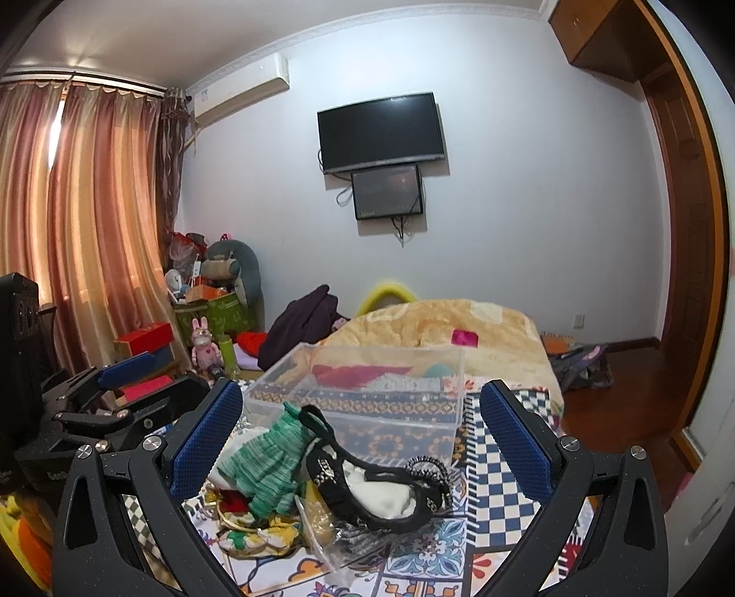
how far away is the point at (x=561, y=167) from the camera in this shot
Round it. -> 49 inches
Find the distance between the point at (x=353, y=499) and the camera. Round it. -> 7 inches
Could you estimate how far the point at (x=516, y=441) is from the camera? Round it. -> 3 inches
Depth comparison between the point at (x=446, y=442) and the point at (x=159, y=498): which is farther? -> the point at (x=446, y=442)
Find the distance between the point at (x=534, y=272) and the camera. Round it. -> 58 inches
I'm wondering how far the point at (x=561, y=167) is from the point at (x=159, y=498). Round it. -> 77 inches
